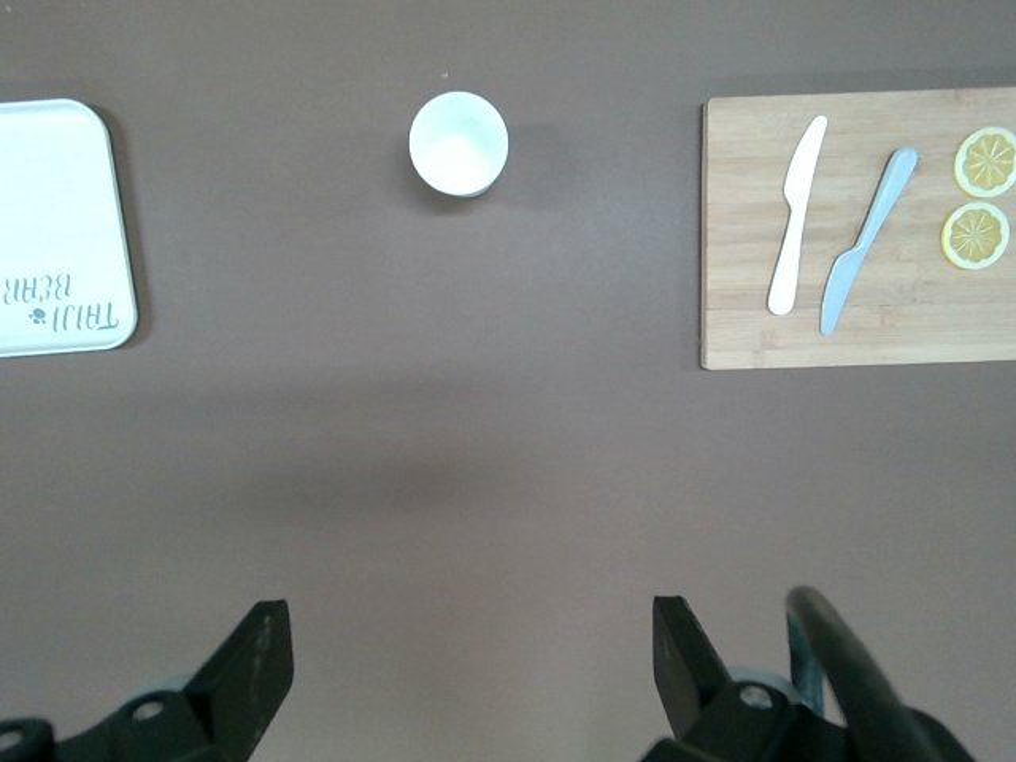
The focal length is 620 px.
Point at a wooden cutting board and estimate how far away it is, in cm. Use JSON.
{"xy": [915, 308], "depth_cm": 56.2}
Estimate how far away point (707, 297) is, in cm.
55.9
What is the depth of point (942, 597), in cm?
60.7
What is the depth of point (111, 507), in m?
0.595
